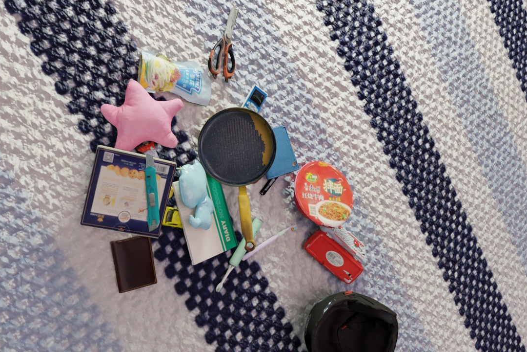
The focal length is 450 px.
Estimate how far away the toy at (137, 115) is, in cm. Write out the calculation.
Opposite edges: (100, 106), (183, 106)
Real size parallel to the image plane ≈ 19.5 cm
Size in the image = 183 - 100 = 83 px
Depth = focal length · real size / size in the image = 450 · 19.5 / 83 = 105.7 cm
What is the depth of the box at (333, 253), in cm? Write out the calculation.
Opposite edges: (309, 236), (357, 277)
Real size parallel to the image plane ≈ 18.3 cm
Size in the image = √((357 - 309)² + (277 - 236)²) = 63 px
Depth = focal length · real size / size in the image = 450 · 18.3 / 63 = 130.7 cm
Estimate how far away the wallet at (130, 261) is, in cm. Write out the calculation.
Opposite edges: (129, 238), (137, 288)
Real size parallel to the image plane ≈ 12.2 cm
Size in the image = √((137 - 129)² + (288 - 238)²) = 51 px
Depth = focal length · real size / size in the image = 450 · 12.2 / 51 = 107.6 cm
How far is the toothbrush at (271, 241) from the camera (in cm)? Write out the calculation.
Opposite edges: (242, 257), (296, 225)
Real size parallel to the image plane ≈ 17.3 cm
Size in the image = √((296 - 242)² + (257 - 225)²) = 63 px
Depth = focal length · real size / size in the image = 450 · 17.3 / 63 = 123.6 cm
